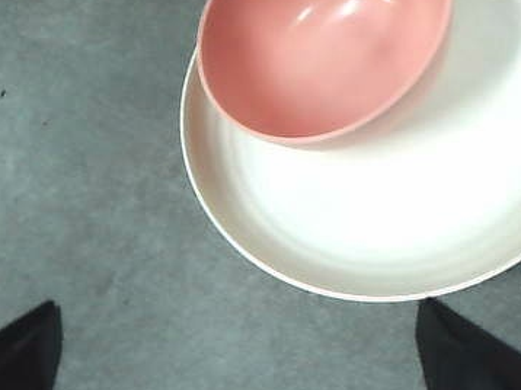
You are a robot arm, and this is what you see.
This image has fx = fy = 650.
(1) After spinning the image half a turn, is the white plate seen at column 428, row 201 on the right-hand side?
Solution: no
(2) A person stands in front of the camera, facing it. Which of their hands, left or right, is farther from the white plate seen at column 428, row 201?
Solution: right
